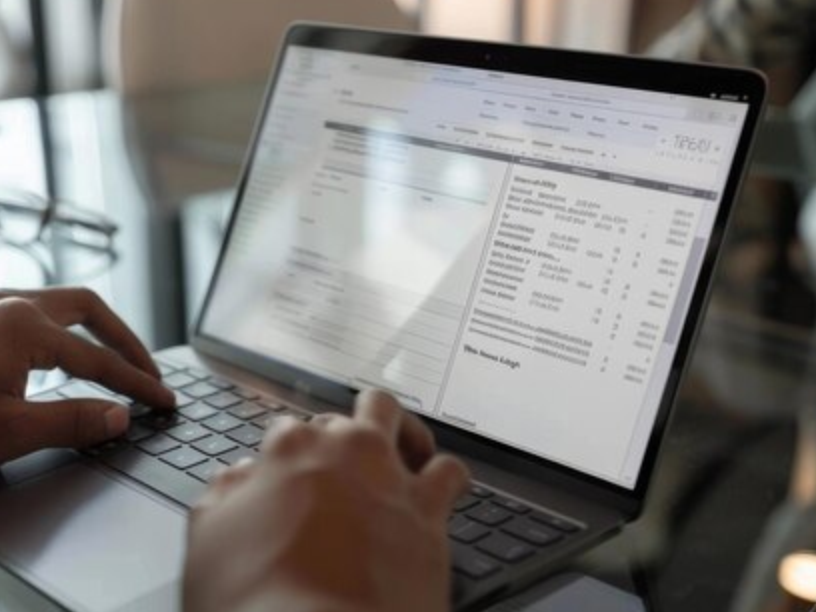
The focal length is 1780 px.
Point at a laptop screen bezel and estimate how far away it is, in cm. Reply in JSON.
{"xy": [545, 69], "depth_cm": 89.9}
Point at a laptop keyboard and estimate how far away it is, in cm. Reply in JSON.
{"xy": [239, 437], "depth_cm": 88.8}
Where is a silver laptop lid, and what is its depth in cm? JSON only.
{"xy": [487, 235], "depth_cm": 89.7}
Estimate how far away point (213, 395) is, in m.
0.942
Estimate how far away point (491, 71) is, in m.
0.919
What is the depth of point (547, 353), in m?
0.859
